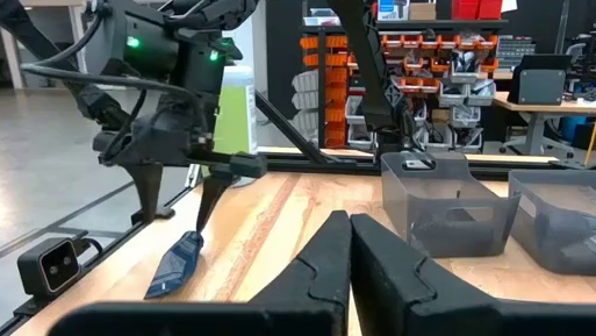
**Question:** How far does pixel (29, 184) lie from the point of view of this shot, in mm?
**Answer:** About 3006 millimeters.

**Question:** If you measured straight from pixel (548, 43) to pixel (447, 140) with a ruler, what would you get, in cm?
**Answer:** About 245.3 centimeters.

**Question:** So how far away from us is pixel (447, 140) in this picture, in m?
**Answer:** About 2.313 meters.

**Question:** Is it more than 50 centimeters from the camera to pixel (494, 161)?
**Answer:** Yes.

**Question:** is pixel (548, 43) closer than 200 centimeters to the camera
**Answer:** No.

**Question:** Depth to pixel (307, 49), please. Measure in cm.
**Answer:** About 259.0 centimeters.

